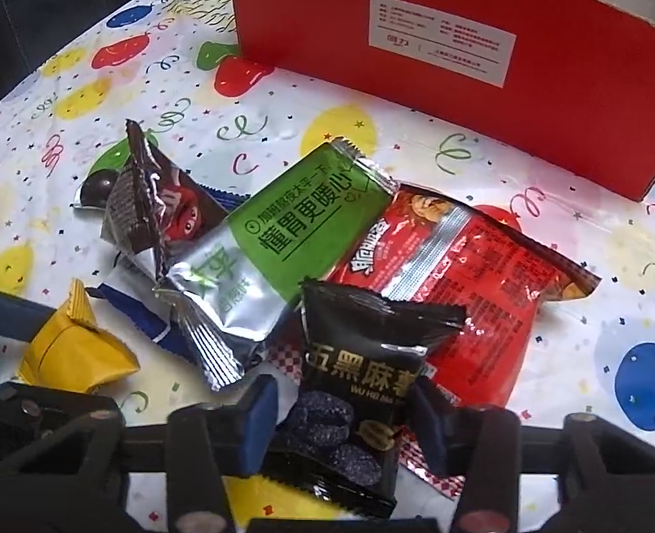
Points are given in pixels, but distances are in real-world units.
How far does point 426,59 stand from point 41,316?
0.758ft

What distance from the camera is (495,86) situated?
235 millimetres

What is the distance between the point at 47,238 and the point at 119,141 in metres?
0.08

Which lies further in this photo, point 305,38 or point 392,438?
point 305,38

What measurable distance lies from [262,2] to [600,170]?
226 mm

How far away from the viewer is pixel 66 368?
0.17m

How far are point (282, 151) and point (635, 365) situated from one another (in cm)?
21.2

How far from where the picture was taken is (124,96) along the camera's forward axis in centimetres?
30.1

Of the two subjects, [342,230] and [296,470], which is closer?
[296,470]

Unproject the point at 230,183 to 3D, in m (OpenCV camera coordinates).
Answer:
(-0.052, -0.044, 0.249)

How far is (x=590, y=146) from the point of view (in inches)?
9.03

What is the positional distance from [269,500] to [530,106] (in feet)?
0.74

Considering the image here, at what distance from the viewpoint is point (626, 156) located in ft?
0.72

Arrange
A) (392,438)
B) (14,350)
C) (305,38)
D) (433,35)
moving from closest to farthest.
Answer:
(392,438) → (14,350) → (433,35) → (305,38)

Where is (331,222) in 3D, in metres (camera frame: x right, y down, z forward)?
(0.002, -0.018, 0.199)

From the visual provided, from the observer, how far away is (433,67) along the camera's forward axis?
0.812 ft

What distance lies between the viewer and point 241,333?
162 mm

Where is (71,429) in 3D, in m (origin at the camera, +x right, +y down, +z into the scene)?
(-0.050, 0.031, 0.081)

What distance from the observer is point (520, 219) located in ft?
0.76

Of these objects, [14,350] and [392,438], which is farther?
[14,350]

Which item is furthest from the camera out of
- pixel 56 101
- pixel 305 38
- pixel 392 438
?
pixel 56 101

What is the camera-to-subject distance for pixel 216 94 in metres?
0.30

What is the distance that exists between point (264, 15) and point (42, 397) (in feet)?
0.83
